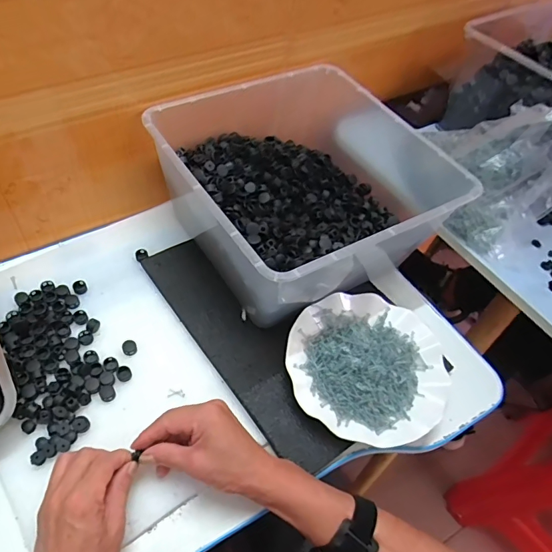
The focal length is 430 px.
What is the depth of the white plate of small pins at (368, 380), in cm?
50.2
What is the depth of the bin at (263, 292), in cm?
56.4
